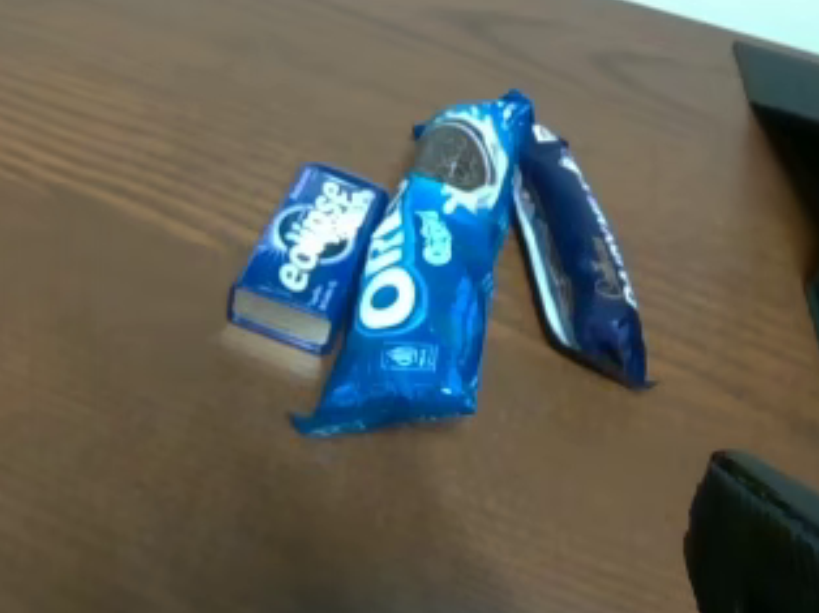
Q: Can I get the width of the dark blue chocolate bar at x=293, y=293? Reply in plain English.
A: The width of the dark blue chocolate bar at x=293, y=293 is 3.7 centimeters.
Q: What's the distance from my viewpoint to the blue Oreo packet at x=402, y=379? Reply in plain English.
A: From the viewpoint of this photo, the blue Oreo packet at x=402, y=379 is 26.2 centimeters away.
